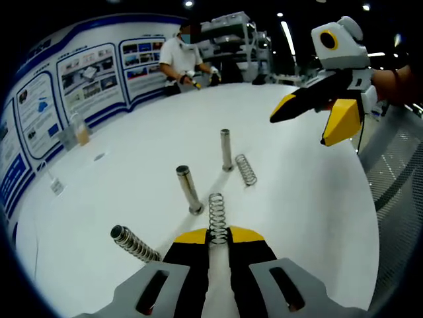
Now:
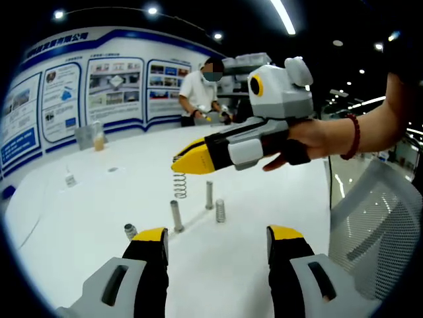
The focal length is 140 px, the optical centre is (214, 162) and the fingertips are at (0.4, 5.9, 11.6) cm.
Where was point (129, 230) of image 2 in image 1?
[118, 238]
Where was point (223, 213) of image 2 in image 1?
[252, 172]
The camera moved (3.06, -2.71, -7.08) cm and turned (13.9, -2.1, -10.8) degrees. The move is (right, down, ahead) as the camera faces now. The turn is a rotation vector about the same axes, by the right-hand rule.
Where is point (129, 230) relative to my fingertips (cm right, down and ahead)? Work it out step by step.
In image 1: (118, 238)
Lens distortion: large, but it has little effect on this depth
Corrected for the turn = (118, 238) rotated by (-13.9, 2.1, 10.8) degrees = (93, 263)
Shift in x = 93 - 129 = -36 px
Pixels from centre = 93 - 214 = -121 px
Depth = (focal length · move right - pixels from centre · move ahead) / shift = (140 · 3.06 - (-121) · (-7.08)) / (-36) = (428.4 - 856.68) / (-36) = -428.28 / (-36) = 11.9 cm
Right of the camera ≈ -9.4 cm
Down from the camera ≈ 7.5 cm
Offset = (right, down, depth) - fingertips = (-9.4, 7.5, 11.9) - (0.4, 5.9, 11.6) = (-9.8, 1.6, 0.3) cm
Between the fingers? no
